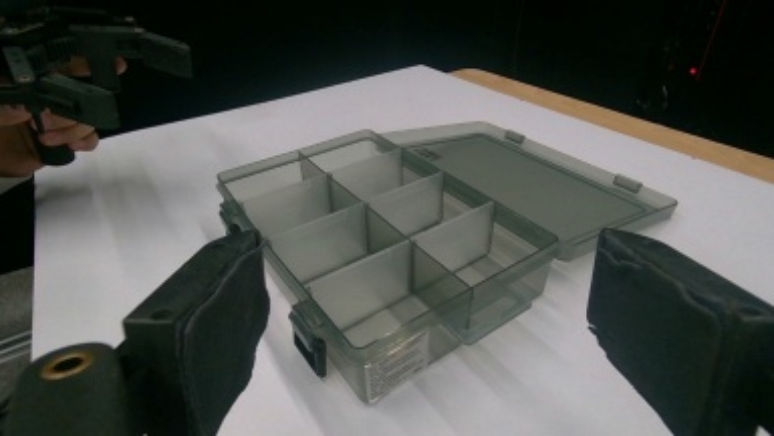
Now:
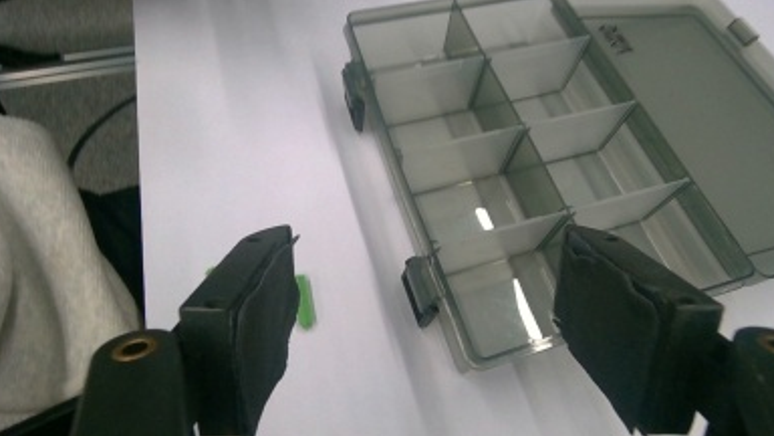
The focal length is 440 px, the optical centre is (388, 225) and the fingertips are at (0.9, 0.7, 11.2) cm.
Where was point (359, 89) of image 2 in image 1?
[233, 217]
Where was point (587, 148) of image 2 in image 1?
[430, 220]
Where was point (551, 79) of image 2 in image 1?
[388, 186]
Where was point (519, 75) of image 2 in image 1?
[361, 184]
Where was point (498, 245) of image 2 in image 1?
[370, 288]
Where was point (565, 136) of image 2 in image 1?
[404, 209]
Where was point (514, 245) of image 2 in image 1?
[385, 288]
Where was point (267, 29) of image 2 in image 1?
[156, 211]
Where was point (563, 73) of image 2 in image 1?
[396, 179]
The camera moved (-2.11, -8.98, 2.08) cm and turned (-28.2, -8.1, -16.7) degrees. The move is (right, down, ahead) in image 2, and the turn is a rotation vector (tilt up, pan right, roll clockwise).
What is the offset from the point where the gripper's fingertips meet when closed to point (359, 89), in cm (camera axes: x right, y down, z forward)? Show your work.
Same point in image 1: (233, 217)
Lens distortion: small
Without the rotation = (233, 217) rotated by (28.2, 8.1, 16.7) degrees = (325, -57)
Parallax in y = -57 − 89 = -146 px
Pixels from centre = -57 − 225 = -282 px
Depth = (focal length × move down − pixels from centre × move ahead) ÷ parallax = (440 × (-8.98) − (-282) × 2.08) ÷ (-146) = (-3951.2 − (-586.56)) ÷ (-146) = -3364.64 ÷ (-146) = 23.0 cm
Right of the camera = (x − centre x) × depth ÷ focal length = (359 − 388) × 23.0 ÷ 440 = -1.5 cm
Down from the camera = (y − centre y) × depth ÷ focal length = (89 − 225) × 23.0 ÷ 440 = -7.1 cm
From the fingertips = (right, down, depth) − fingertips = (-1.5, -7.1, 23.0) − (0.9, 0.7, 11.2) = (-2.4, -7.8, 11.8) cm
Between the fingers? no
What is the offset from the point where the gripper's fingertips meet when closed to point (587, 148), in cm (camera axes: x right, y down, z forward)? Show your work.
Same point in image 1: (430, 220)
Lens distortion: small
Without the rotation = (430, 220) rotated by (28.2, 8.1, 16.7) degrees = (539, 8)
Parallax in y = 8 − 148 = -140 px
Pixels from centre = 8 − 225 = -217 px
Depth = (focal length × move down − pixels from centre × move ahead) ÷ parallax = (440 × (-8.98) − (-217) × 2.08) ÷ (-140) = (-3951.2 − (-451.36)) ÷ (-140) = -3499.84 ÷ (-140) = 25.0 cm
Right of the camera = (x − centre x) × depth ÷ focal length = (587 − 388) × 25.0 ÷ 440 = 11.3 cm
Down from the camera = (y − centre y) × depth ÷ focal length = (148 − 225) × 25.0 ÷ 440 = -4.4 cm
From the fingertips = (right, down, depth) − fingertips = (11.3, -4.4, 25.0) − (0.9, 0.7, 11.2) = (10.4, -5.1, 13.8) cm
Between the fingers? no
